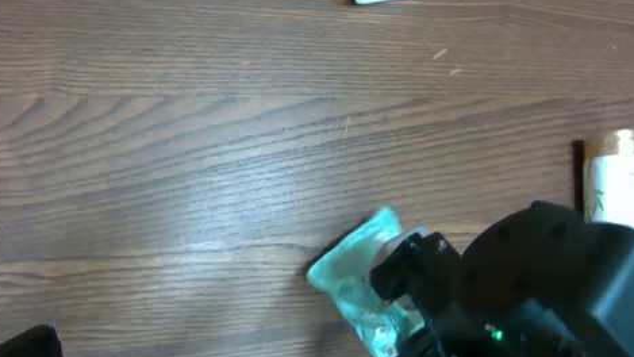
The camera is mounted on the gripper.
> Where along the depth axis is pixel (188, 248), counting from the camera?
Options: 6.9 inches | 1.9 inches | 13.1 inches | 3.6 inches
13.1 inches
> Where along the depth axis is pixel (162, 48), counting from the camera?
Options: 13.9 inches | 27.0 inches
13.9 inches
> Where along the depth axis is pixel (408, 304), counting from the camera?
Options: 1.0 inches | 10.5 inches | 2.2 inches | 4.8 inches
10.5 inches
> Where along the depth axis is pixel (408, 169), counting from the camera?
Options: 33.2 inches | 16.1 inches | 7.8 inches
16.1 inches
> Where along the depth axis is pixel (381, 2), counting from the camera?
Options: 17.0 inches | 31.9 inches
17.0 inches
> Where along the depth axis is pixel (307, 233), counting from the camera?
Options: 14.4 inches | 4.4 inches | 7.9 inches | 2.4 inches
14.4 inches
